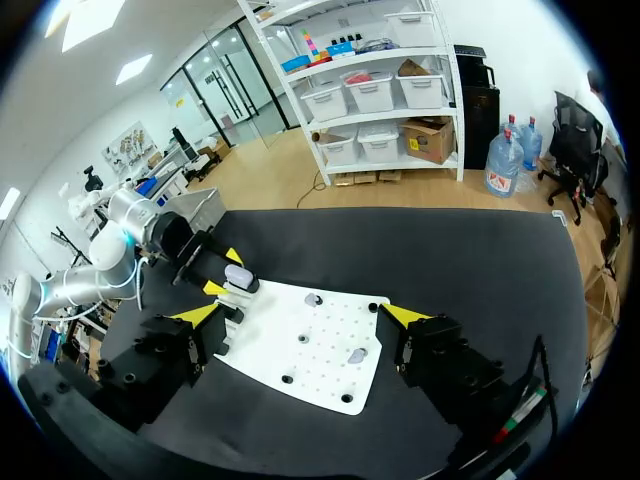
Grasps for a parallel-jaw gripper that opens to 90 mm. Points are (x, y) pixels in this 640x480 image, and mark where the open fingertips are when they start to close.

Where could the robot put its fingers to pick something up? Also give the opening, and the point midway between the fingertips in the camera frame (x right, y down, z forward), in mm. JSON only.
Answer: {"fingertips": [[238, 295], [251, 270]], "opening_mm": 50, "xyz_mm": [-104, 82, 337]}

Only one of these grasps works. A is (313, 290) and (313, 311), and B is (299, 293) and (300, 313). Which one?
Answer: A

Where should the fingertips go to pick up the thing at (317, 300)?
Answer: [[314, 290], [314, 311]]

